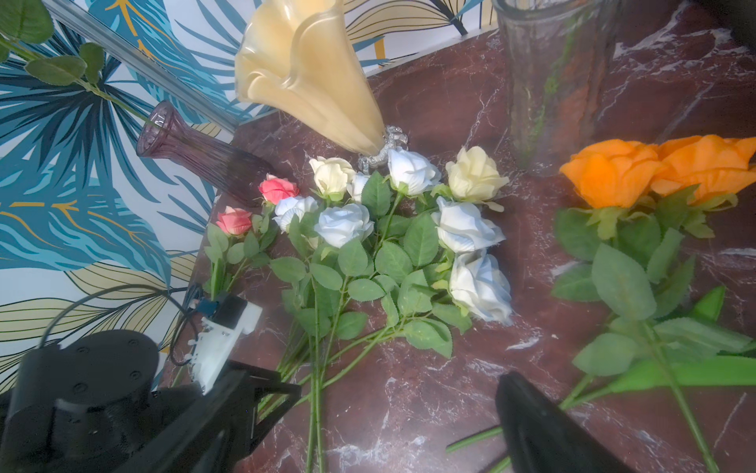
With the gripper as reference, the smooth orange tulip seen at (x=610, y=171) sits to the right.
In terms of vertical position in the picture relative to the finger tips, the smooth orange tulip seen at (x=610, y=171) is further up.
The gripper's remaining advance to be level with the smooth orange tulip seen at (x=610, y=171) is 17 centimeters.
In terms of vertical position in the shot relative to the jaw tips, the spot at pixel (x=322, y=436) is further down.
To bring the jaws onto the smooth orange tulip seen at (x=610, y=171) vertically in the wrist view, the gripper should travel 3 centimeters up.
